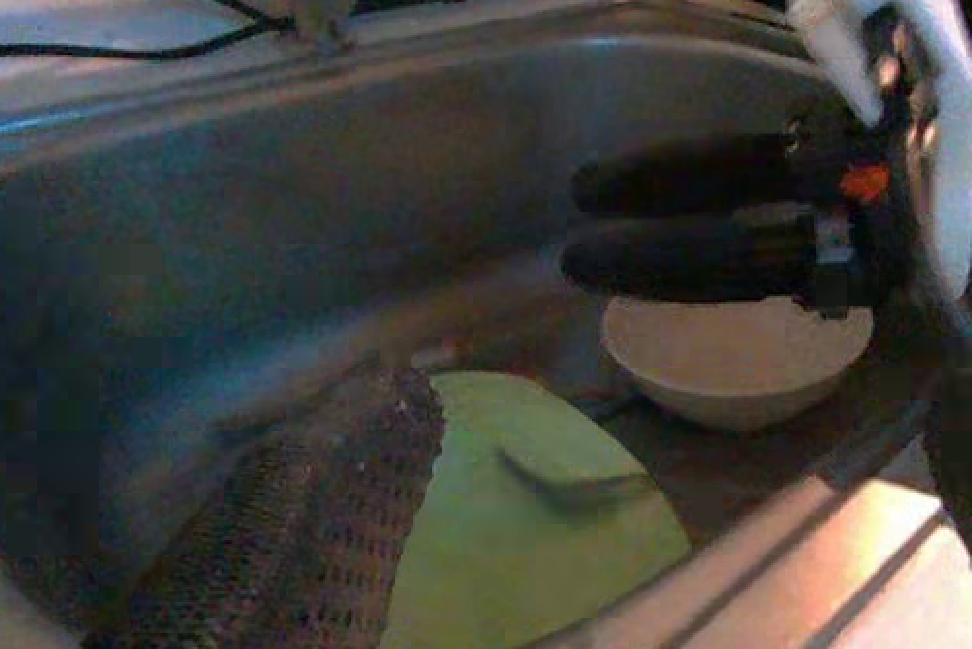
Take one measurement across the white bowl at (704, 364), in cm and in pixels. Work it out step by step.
True size ≈ 12.8 cm
Edge pixels: (620, 364), (850, 364)
Size in pixels = 850 − 620 = 230 px
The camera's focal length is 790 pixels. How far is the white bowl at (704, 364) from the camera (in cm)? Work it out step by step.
Distance from the camera = focal length × true size / size in pixels = 790 × 12.8 / 230 = 44.0 cm
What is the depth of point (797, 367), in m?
0.449
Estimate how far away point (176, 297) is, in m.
0.414
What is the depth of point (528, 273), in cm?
56.3
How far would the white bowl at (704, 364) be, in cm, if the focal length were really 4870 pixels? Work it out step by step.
Distance from the camera = focal length × true size / size in pixels = 4870 × 12.8 / 230 = 271.0 cm
